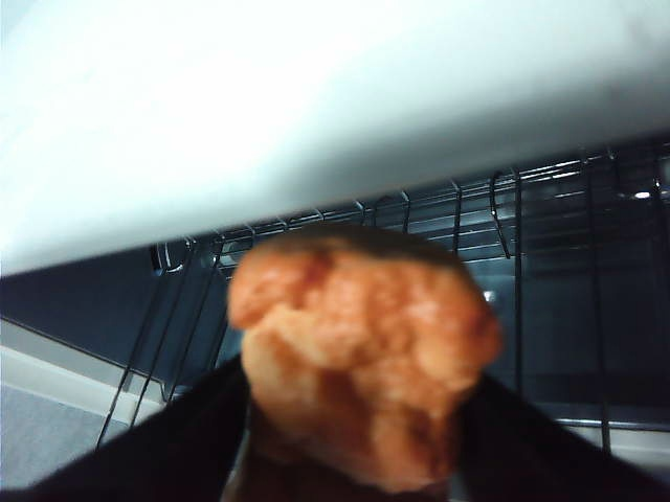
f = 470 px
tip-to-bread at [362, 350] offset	Right by 0 cm, up by 3 cm, back by 3 cm.
